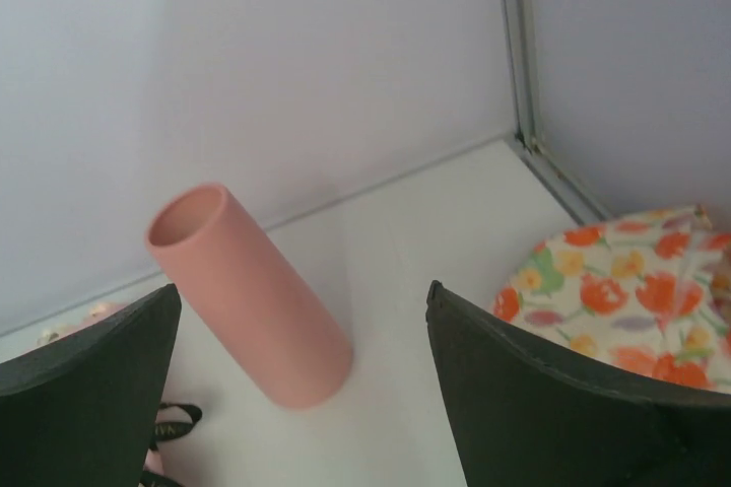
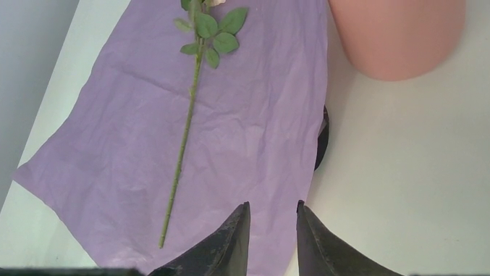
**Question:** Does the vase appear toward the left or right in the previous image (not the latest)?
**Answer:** Left.

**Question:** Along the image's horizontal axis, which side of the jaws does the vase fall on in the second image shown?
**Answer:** Right.

